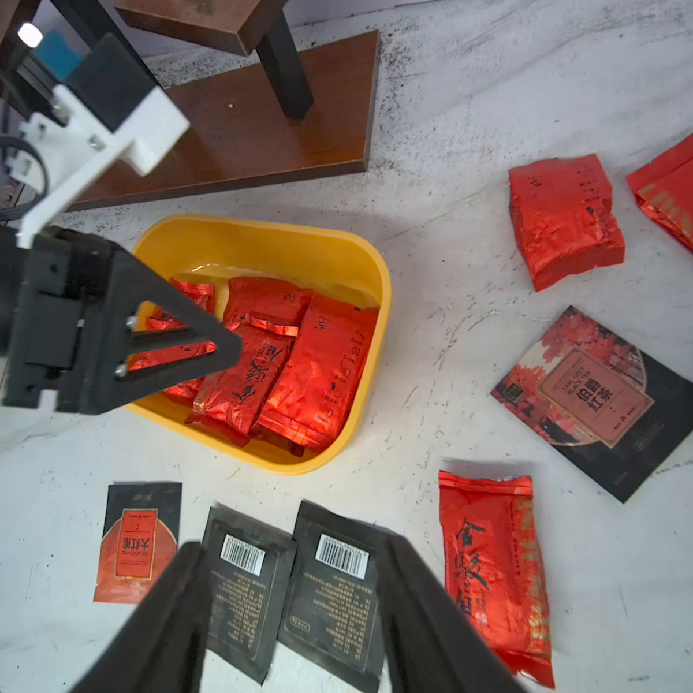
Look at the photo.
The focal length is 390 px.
In a left-right flipped copy of this image, is the black-and-red sachet at pixel (606,395) to the left or right of the gripper?
Left.

If you stood in front of the camera looking at it, would the black-and-red sachet at pixel (606,395) be on your left?
Yes.

Would cropping away the right half of the photo leave the red pouch at pixel (492,563) in it?
No.

